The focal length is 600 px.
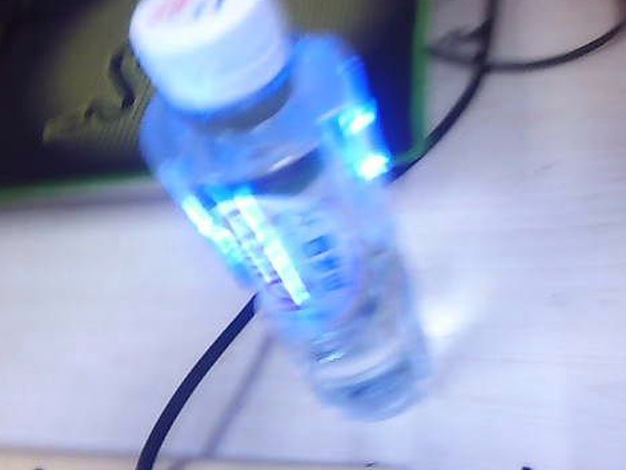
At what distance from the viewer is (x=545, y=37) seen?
1.202 feet

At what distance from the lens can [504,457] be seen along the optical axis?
226mm

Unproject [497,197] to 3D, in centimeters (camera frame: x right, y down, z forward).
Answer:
(9.3, -1.9, 30.2)

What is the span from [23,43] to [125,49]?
0.082 metres

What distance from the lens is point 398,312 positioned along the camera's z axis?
0.662 feet

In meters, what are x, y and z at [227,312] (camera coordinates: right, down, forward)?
(-0.043, 0.039, 0.304)

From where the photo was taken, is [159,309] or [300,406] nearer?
[300,406]

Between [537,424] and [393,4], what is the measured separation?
0.213 m

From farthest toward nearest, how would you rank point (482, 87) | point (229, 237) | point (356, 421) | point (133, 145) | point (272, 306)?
point (482, 87) > point (133, 145) > point (356, 421) > point (272, 306) > point (229, 237)

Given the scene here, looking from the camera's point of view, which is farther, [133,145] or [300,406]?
[133,145]

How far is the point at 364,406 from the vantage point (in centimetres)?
23.7

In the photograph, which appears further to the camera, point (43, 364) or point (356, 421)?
point (43, 364)

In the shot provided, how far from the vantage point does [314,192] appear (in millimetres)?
147

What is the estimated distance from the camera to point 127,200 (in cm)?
37.5

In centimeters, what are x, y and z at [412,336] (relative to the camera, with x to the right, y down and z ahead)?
(3.7, 3.7, 22.2)

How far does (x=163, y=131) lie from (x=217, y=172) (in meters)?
0.020

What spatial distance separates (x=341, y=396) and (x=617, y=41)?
0.879 feet

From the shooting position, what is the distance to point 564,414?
230mm

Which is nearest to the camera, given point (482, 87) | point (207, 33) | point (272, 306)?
point (207, 33)

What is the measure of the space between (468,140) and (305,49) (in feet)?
0.648

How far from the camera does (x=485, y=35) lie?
0.376 metres

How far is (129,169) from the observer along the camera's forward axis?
0.289 m

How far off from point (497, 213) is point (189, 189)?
0.635 ft
